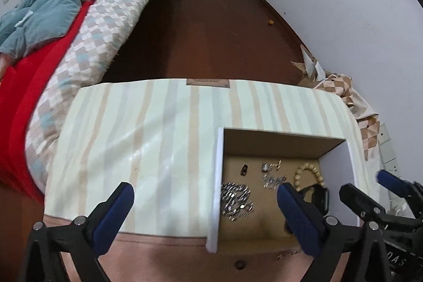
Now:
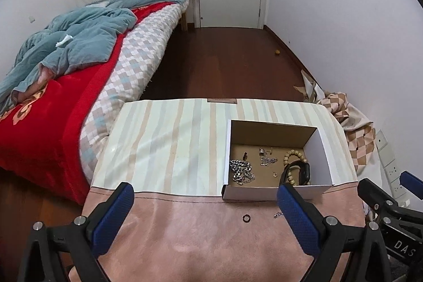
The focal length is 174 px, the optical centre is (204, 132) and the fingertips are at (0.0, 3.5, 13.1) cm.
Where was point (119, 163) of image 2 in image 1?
[68, 183]
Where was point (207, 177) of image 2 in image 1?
[185, 210]
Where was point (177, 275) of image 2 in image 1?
out of view
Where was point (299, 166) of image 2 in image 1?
[314, 188]
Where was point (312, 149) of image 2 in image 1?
[334, 166]
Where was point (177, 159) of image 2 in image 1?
[141, 179]
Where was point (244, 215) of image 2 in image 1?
[236, 260]
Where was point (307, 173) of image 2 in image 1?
[326, 204]
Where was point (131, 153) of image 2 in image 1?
[81, 168]
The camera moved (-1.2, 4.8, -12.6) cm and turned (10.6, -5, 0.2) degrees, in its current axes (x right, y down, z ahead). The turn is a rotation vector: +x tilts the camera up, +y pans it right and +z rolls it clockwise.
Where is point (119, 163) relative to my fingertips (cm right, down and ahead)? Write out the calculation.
In image 1: (68, 183)
Lens distortion: too large to triangulate
Depth ≈ 31.7 cm
Right of the camera ≈ -17.2 cm
Down from the camera ≈ 6.3 cm
From the fingertips = (right, down, depth) - fingertips = (-17.2, 6.3, 31.7) - (0.0, 3.5, 13.1) = (-17.2, 2.8, 18.6) cm
Would closing now pinch that exact spot? no
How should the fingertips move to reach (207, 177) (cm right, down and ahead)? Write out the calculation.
In image 1: (185, 210)
Lens distortion: small
Without the rotation = (185, 210) rotated by (-10.6, 5, -0.2) degrees = (199, 252)
Disparity in y = 252 - 177 = 75 px
Pixels from centre = 252 - 132 = 120 px
Depth = (focal length × move down - pixels from centre × move ahead) / disparity = (174 × 4.8 - 120 × (-12.6)) / 75 = (835.2 - (-1512)) / 75 = 2347.2 / 75 = 31.3 cm
Right of the camera ≈ 0.5 cm
Down from the camera ≈ 8.3 cm
From the fingertips = (right, down, depth) - fingertips = (0.5, 8.3, 31.3) - (0.0, 3.5, 13.1) = (0.5, 4.8, 18.2) cm
Would closing now pinch that exact spot? no
